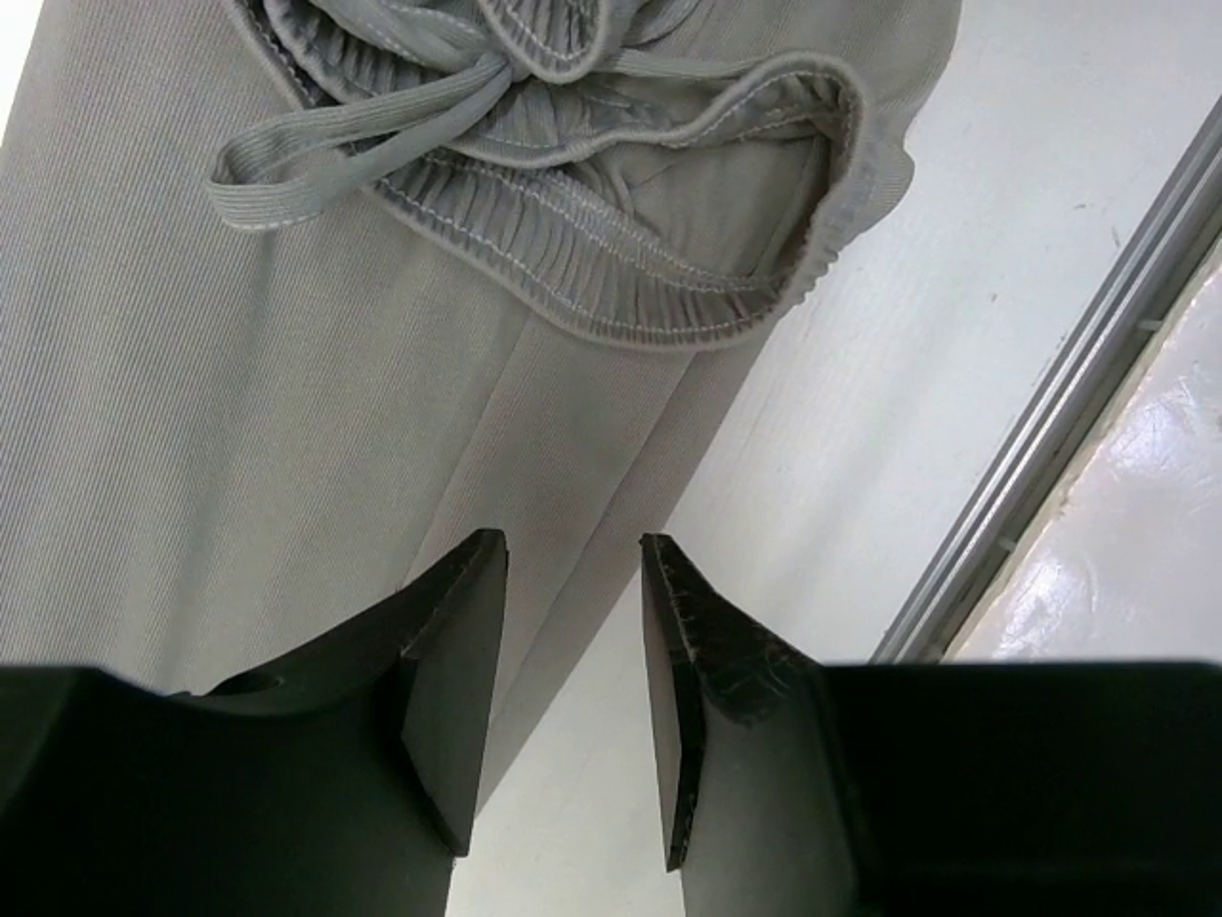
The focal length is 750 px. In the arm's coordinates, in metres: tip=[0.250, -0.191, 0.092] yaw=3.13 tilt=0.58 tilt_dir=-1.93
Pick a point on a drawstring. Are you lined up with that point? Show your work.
Drawstring: at (396, 153)
Where the gripper would land: (524, 437)
Error right in the picture ~ -0.029 m
Error up in the picture ~ 0.076 m
Picture right, in the arm's axes = (cos(yaw), sin(yaw)) = (cos(3.13), sin(3.13)) = (-1.000, 0.012)
Picture up, in the arm's axes = (-sin(yaw), cos(yaw)) = (-0.012, -1.000)
Move = error right * picture right + error up * picture up = -0.029 * (-1.000, 0.012) + 0.076 * (-0.012, -1.000) = (0.028, -0.076) m
Goal = tip + move = (0.250, -0.191) + (0.028, -0.076) = (0.278, -0.267) m
Distance to move = sqrt(0.028**2 + (-0.076)**2) = 0.081 m
Lined up (within 0.02 m)? 0.081 >= 0.02, so no
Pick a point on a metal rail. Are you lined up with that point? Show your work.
Metal rail: at (1070, 421)
Where the gripper would land: (524, 437)
Error right in the picture ~ 0.196 m
Error up in the picture ~ -0.010 m (as if seen from straight overhead; perspective puts the point's pixel above the landing spot)
Picture right, in the arm's axes = (cos(yaw), sin(yaw)) = (cos(3.13), sin(3.13)) = (-1.000, 0.012)
Picture up, in the arm's axes = (-sin(yaw), cos(yaw)) = (-0.012, -1.000)
Move = error right * picture right + error up * picture up = 0.196 * (-1.000, 0.012) + (-0.010) * (-0.012, -1.000) = (-0.196, 0.012) m
Goal = tip + move = (0.250, -0.191) + (-0.196, 0.012) = (0.054, -0.179) m
Distance to move = sqrt((-0.196)**2 + 0.012**2) = 0.196 m
Lined up (within 0.02 m)? 0.196 >= 0.02, so no
